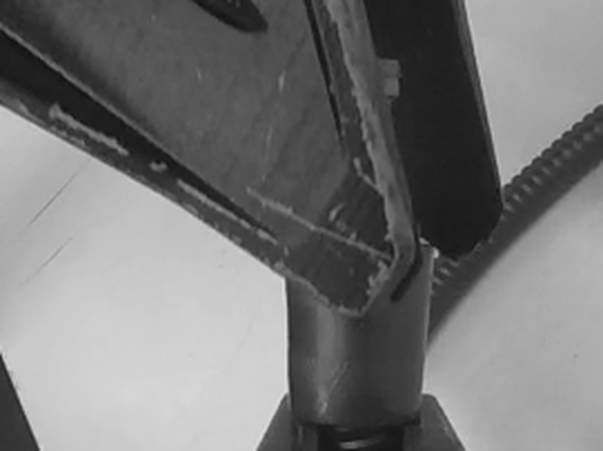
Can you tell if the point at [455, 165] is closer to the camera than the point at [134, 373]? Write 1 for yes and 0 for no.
1

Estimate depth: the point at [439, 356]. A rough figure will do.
About 26 cm

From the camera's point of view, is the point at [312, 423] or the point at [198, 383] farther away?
The point at [198, 383]

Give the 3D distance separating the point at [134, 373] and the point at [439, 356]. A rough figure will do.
About 14 cm

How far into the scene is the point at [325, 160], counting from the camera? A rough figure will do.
About 10 cm

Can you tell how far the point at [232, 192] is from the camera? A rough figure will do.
About 11 cm

